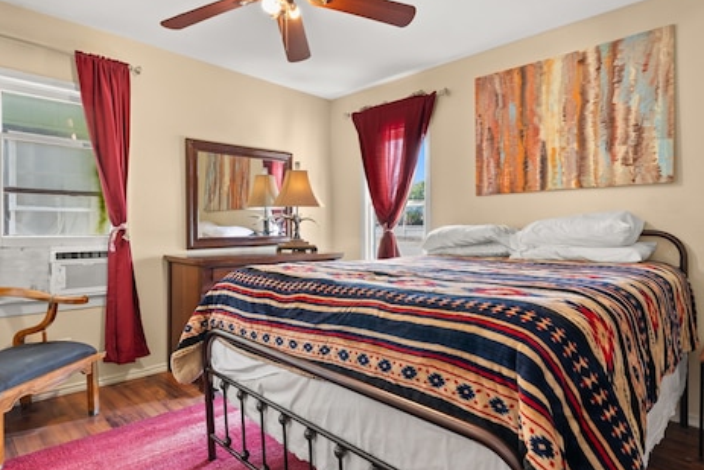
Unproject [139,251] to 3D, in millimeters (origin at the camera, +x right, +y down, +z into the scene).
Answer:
(-1648, 127, 3349)

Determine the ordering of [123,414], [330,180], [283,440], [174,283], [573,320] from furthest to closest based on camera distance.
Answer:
[330,180]
[174,283]
[123,414]
[283,440]
[573,320]

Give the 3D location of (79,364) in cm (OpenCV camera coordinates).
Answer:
(-154, 73, 244)

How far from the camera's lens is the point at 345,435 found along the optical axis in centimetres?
152

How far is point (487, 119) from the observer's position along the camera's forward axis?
11.6 ft

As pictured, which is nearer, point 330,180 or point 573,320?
point 573,320

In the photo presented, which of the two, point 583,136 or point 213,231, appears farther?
point 213,231

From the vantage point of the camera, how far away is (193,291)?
3216 mm

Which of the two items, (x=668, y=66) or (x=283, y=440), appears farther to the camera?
(x=668, y=66)

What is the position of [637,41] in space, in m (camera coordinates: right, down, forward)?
(1.80, -1.22, 2.82)

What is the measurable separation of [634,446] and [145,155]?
3414mm

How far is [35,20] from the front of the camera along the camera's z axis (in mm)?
2830

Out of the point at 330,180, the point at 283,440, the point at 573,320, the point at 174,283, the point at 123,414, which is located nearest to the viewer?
the point at 573,320

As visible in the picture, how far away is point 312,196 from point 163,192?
3.97 ft

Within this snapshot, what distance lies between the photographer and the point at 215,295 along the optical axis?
2.10 m

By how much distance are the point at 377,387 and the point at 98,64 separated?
3.02 m

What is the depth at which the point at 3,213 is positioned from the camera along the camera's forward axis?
2732 millimetres

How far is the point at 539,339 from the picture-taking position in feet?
3.44

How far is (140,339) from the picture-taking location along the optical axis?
10.6 feet

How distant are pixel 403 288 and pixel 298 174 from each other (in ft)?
8.16

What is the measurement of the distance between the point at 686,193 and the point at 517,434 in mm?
2413

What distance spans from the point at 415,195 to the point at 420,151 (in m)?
0.41

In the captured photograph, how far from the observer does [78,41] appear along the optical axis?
3.02 m
